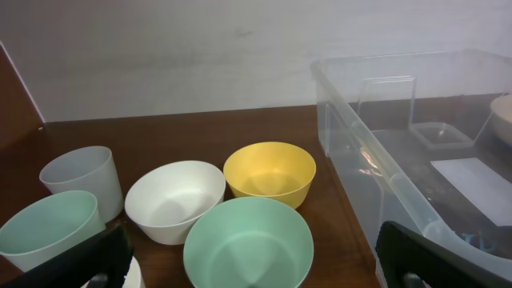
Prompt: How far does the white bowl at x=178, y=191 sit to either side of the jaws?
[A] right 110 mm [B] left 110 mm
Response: B

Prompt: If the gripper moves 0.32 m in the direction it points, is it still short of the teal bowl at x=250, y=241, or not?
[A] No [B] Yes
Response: A

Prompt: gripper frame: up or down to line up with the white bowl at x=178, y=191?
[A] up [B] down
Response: B

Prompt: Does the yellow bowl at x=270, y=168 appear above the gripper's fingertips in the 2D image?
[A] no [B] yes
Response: B

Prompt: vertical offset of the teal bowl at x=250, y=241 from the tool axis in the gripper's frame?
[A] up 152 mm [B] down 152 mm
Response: B

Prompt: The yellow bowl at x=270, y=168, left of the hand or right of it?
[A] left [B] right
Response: B

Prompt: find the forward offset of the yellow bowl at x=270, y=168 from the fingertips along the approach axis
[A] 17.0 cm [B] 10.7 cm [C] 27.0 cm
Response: C

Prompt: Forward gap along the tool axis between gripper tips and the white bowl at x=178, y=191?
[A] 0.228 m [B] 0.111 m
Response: A

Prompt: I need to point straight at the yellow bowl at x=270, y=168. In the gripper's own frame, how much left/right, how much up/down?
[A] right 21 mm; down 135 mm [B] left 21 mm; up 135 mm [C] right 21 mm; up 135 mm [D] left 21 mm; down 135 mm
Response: A

